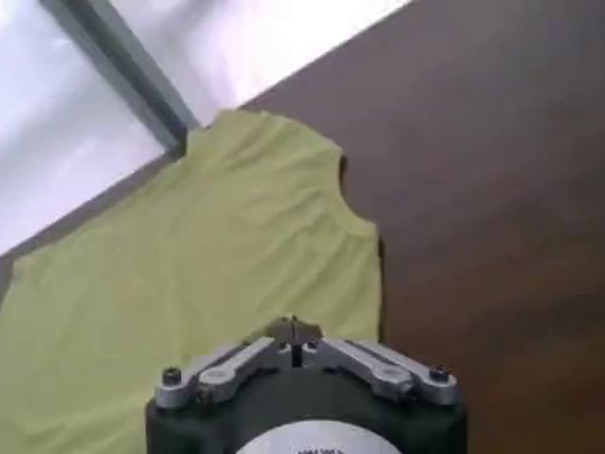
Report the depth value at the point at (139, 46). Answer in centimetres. 69.4cm
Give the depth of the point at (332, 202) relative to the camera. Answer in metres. 0.423m
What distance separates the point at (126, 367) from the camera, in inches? 15.5in
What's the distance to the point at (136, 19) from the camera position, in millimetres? 668mm
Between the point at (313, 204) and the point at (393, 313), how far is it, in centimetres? 16.2cm
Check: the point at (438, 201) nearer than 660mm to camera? yes
